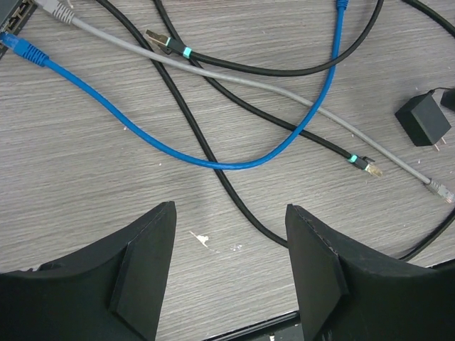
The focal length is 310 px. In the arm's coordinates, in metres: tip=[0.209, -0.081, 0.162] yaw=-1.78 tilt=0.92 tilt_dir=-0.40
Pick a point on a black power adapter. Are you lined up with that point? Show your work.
Black power adapter: at (420, 116)
Going straight down, the gripper lands at: (193, 193)
Offset right in the image ≈ 0.243 m
Offset up in the image ≈ 0.083 m
Image right, in the arm's axes = (cos(yaw), sin(yaw)) = (cos(-1.78), sin(-1.78)) = (-0.208, -0.978)
Image up, in the arm's axes = (-sin(yaw), cos(yaw)) = (0.978, -0.208)
Move = offset right × image right + offset up × image up = 0.243 × (-0.208, -0.978) + 0.083 × (0.978, -0.208) = (0.031, -0.255) m
Target = tip + move = (0.209, -0.081) + (0.031, -0.255) = (0.240, -0.336) m
Length of the move = √(0.031² + (-0.255)²) = 0.257 m
Lined up (within 0.02 m)? 0.257 ≥ 0.02, so no
